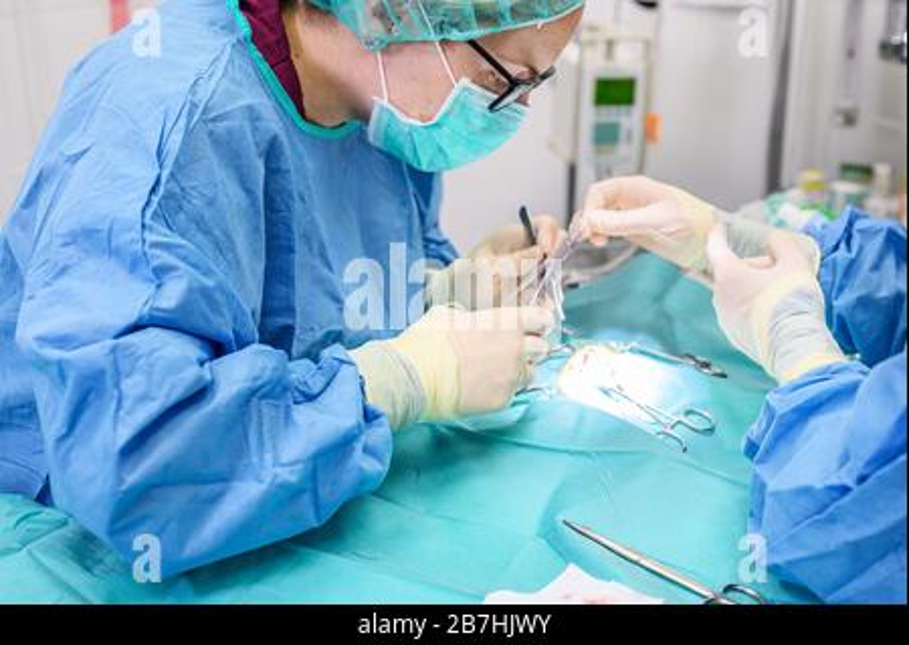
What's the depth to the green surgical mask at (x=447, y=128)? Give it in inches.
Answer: I'd estimate 49.4 in.
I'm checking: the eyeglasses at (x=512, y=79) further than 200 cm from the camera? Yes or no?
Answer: no
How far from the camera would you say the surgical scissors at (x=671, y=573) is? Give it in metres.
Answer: 1.044 m.
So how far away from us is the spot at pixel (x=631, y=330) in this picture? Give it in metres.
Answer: 1.473 m, roughly.
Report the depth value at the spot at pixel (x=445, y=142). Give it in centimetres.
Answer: That's 127.7 cm.
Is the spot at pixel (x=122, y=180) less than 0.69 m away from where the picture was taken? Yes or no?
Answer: no
